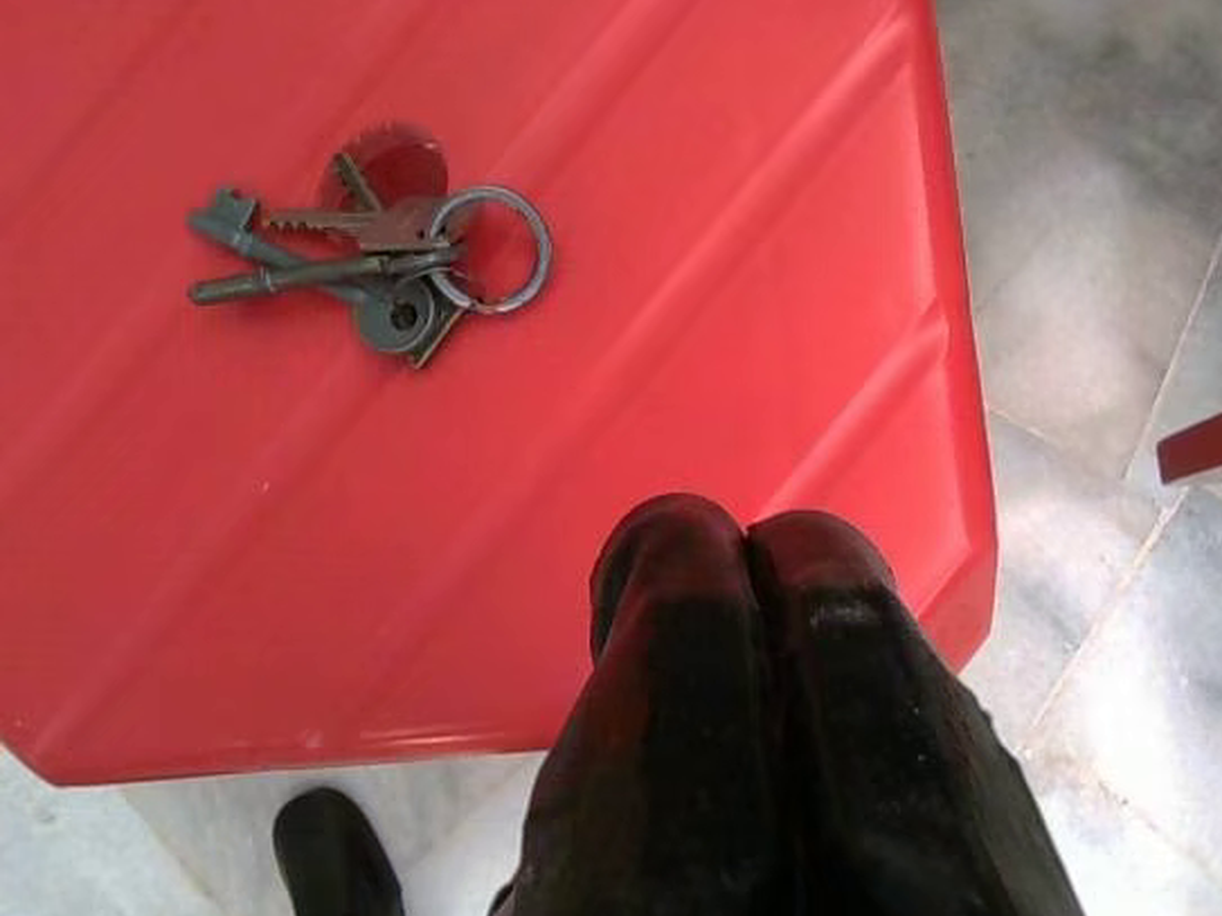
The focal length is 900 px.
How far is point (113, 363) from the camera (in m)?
0.20
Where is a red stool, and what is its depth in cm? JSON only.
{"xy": [674, 223], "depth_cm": 19.1}
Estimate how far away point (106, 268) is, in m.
0.20
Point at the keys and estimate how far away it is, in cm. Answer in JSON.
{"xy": [370, 259], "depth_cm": 18.7}
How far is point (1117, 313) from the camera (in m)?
0.61
